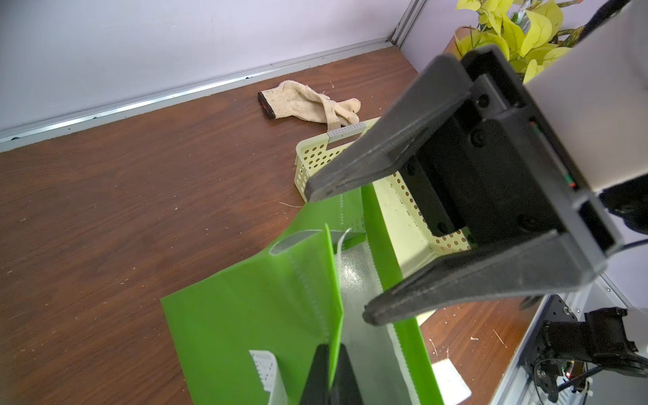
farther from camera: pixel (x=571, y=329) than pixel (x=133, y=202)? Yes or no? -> Yes
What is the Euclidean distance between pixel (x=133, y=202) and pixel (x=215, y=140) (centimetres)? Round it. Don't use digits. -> Sixteen centimetres
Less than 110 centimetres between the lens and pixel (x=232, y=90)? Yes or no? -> Yes
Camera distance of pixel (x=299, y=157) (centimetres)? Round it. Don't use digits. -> Thirty-five centimetres
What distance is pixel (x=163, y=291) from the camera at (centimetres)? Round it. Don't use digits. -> Thirty centimetres
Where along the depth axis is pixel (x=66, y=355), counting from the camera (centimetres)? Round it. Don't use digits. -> Twenty-five centimetres
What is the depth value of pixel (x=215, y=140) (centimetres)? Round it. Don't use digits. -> Forty centimetres
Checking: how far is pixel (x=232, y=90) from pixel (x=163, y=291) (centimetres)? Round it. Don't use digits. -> Thirty-six centimetres
